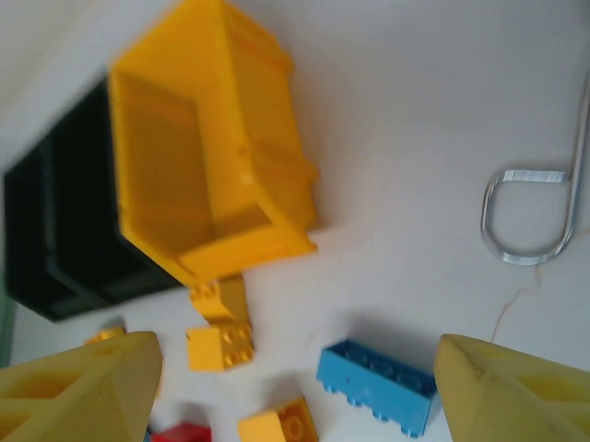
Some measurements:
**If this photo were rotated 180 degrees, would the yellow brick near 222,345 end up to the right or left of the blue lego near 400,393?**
Right.

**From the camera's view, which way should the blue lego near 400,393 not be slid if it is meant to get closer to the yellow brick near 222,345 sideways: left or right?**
Right.

